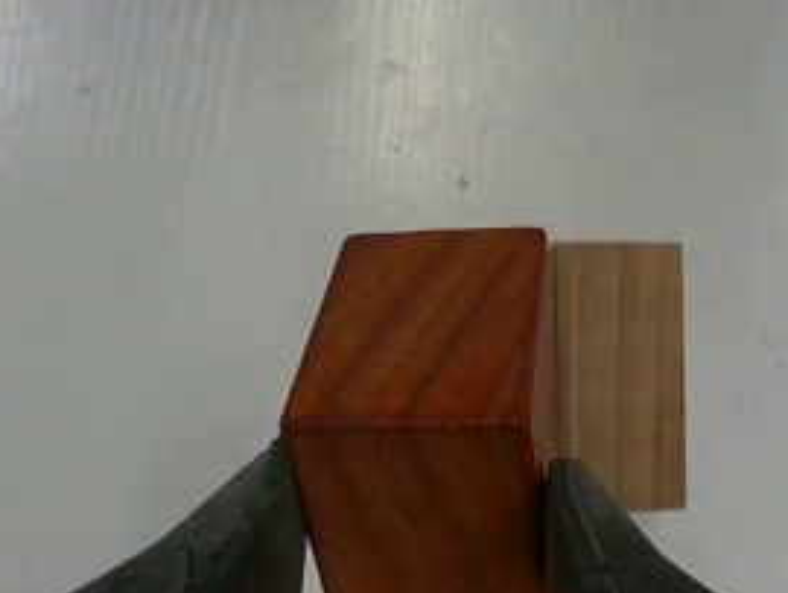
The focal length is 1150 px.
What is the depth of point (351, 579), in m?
0.151
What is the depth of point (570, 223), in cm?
35.4
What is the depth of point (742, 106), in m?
0.363
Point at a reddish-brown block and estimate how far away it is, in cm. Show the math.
Pixel: (418, 401)
Opposite edges: (287, 441), (544, 441)
Apparent size = 544 − 287 = 257 px
Actual size ≈ 3.1 cm
Depth = focal length × actual size / apparent size = 1150 × 3.1 / 257 = 13.9 cm
